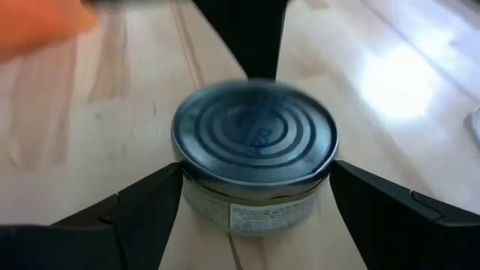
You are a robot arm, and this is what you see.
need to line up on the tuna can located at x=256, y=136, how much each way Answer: 0.002 m left and 0.017 m up, roughly.
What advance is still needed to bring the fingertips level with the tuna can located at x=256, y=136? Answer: About 0.007 m.
